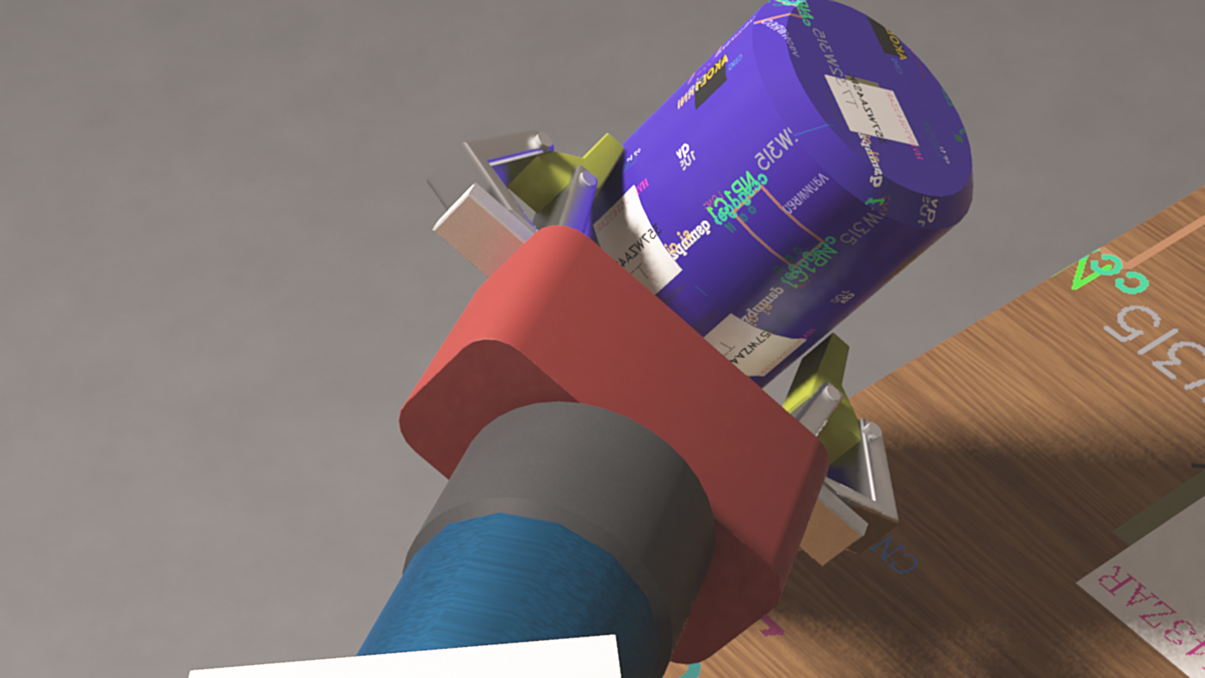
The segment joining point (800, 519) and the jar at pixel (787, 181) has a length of 8.6 centimeters.
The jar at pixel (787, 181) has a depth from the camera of 61.0 centimeters.
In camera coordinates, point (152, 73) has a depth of 191.1 centimeters.
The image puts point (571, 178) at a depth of 62.8 centimeters.
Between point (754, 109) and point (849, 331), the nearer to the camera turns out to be point (754, 109).
